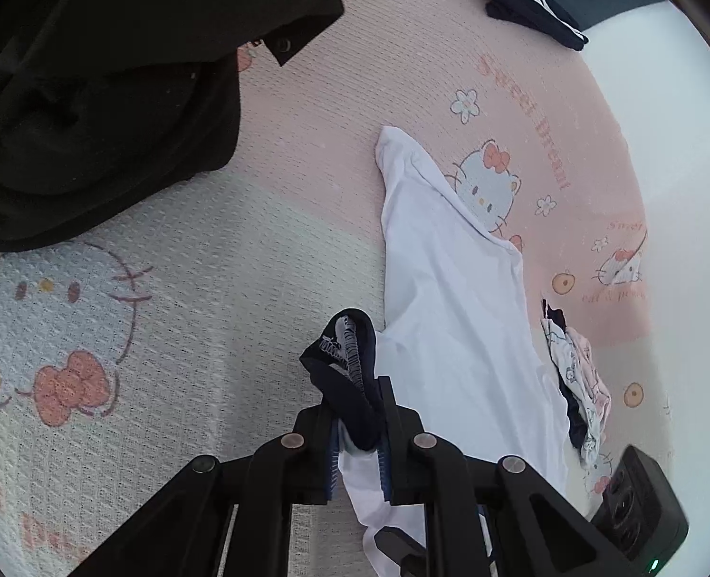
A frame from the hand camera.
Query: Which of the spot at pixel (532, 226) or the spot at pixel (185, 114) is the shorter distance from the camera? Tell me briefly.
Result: The spot at pixel (185, 114).
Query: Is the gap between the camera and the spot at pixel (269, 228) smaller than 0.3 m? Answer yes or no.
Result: Yes
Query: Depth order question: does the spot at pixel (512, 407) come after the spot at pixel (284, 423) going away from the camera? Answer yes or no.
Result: Yes
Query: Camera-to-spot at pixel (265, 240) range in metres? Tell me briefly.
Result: Depth: 0.213 m.
